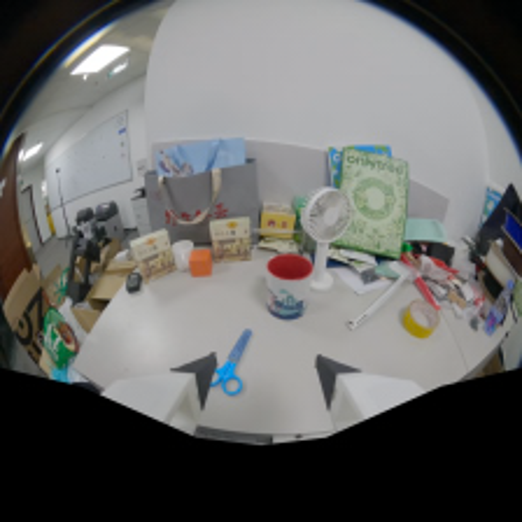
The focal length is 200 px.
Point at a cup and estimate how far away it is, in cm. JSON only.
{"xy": [283, 299], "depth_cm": 33.6}
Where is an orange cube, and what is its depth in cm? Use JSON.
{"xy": [199, 262], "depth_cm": 46.0}
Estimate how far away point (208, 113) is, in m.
0.498
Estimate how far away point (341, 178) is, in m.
0.507
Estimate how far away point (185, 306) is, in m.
0.394
